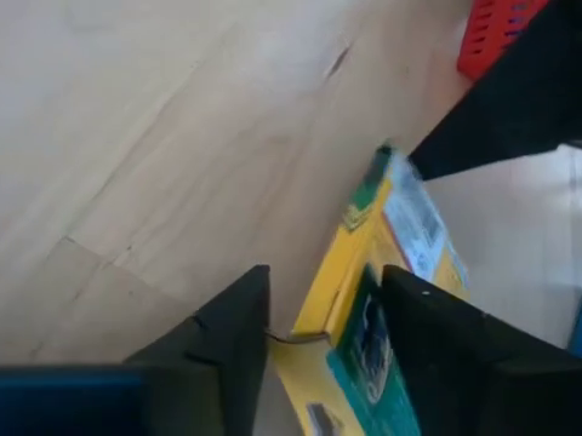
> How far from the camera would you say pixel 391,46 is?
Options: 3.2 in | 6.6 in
6.6 in
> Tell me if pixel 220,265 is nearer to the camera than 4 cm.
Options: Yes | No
No
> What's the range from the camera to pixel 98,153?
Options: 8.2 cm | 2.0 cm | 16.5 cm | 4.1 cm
8.2 cm
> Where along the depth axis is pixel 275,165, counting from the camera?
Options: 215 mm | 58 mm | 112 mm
112 mm
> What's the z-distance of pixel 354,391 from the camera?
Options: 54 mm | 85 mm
85 mm
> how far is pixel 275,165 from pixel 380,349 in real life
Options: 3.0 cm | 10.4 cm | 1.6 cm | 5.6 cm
5.6 cm
